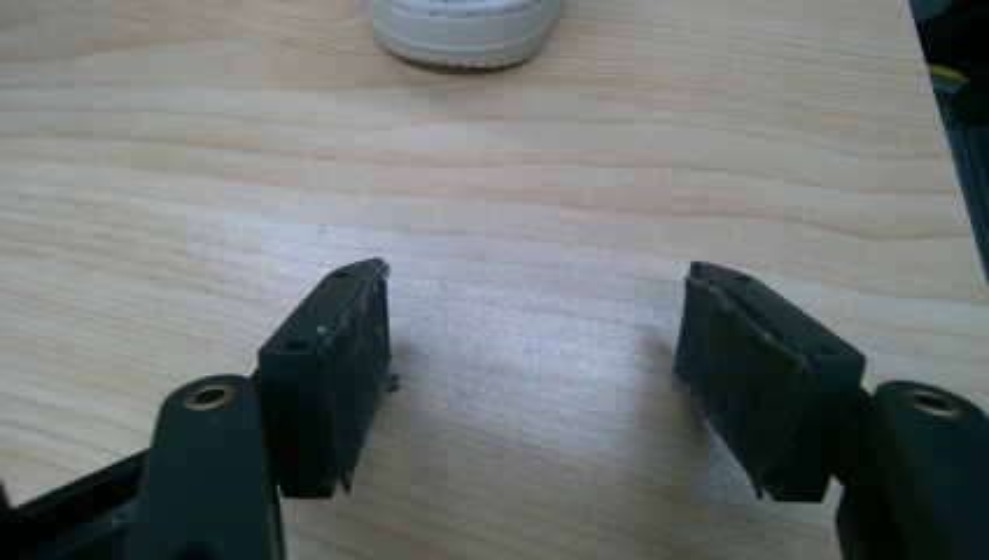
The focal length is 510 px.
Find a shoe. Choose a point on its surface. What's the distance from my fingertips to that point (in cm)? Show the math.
Where the fingertips would meet: pixel (533, 309), depth ~ 11.2 cm
Shoe: pixel (472, 33), depth ~ 13.5 cm
Forward = object depth - fingertip depth = 13.5 - 11.2 = 2.3 cm
Right of the fingertips ~ -1.5 cm
Down from the fingertips ~ -7.2 cm
Total distance = sqrt(forward**2 + right**2 + down**2) = sqrt(2.3**2 + (-1.5)**2 + (-7.2)**2) = 7.7 cm
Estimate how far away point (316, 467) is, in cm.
6.8
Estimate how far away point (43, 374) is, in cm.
10.5
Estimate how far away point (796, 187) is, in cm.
13.0
